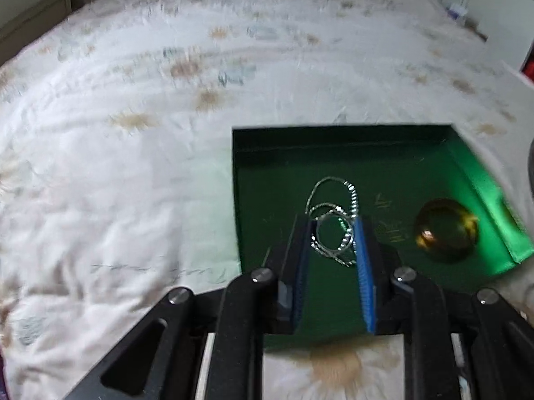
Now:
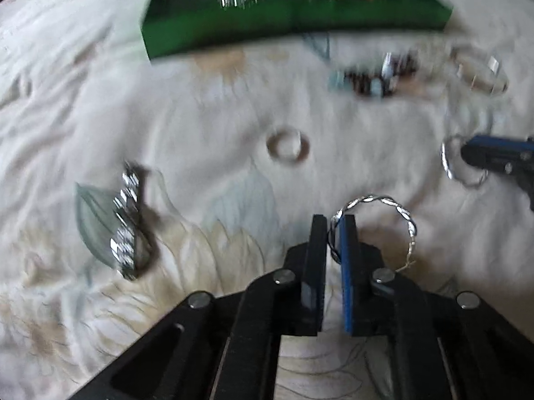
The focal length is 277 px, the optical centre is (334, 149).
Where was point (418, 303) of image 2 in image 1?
on the gripper
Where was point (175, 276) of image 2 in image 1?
out of view
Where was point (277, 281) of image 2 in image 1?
on the gripper
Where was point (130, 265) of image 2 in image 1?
out of view
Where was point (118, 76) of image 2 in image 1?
hidden
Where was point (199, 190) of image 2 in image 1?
out of view
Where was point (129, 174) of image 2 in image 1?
out of view
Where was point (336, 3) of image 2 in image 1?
hidden
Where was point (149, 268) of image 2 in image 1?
out of view
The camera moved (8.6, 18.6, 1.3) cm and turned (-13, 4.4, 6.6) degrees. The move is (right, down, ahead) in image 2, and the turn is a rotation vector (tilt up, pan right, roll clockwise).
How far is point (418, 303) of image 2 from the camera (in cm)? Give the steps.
Same point in image 1: it moves with the camera, so can't triangulate
Depth ≈ 6.2 cm
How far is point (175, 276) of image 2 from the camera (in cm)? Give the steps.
Same point in image 1: out of view, so can't triangulate
Depth ≈ 10.3 cm
